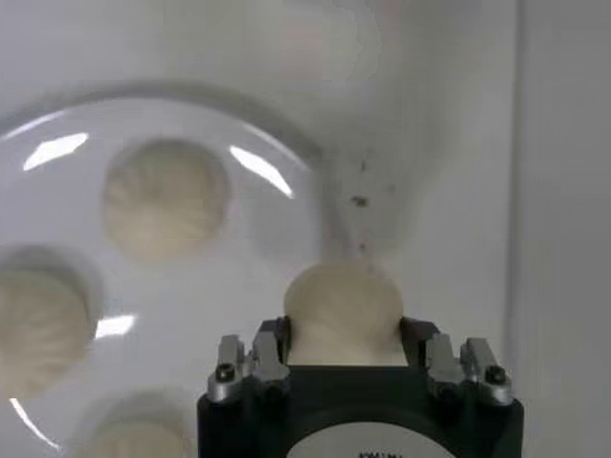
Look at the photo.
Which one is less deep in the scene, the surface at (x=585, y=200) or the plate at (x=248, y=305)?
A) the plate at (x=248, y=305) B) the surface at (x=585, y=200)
A
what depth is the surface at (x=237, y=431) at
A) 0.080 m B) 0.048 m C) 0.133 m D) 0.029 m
C
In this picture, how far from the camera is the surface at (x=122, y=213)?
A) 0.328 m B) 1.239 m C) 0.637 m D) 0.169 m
A
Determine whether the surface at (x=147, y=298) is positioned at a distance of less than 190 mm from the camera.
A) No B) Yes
A
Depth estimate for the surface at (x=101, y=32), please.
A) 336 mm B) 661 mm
A
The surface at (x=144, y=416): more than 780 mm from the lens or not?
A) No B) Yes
A
